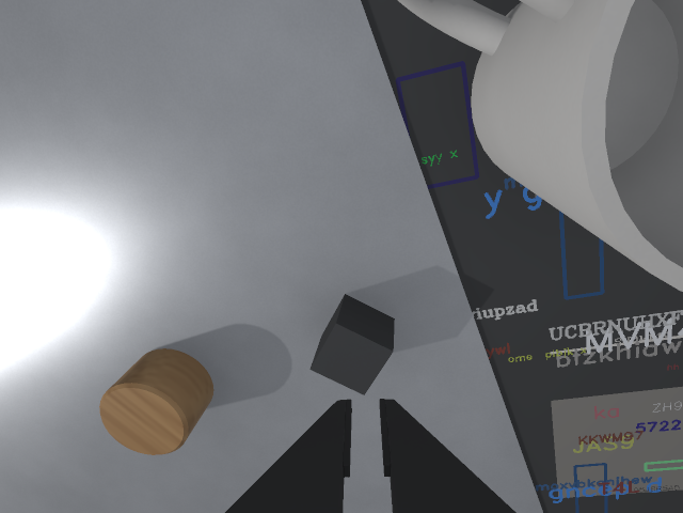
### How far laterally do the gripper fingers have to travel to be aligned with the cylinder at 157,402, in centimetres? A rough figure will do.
Left: 9 cm.

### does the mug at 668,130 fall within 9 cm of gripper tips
No.

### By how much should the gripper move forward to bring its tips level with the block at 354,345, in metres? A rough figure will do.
0.04 m.

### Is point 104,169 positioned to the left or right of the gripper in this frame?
Left.

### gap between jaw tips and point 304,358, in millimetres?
76 mm.

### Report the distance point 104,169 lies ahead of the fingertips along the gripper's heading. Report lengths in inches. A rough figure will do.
3 in.

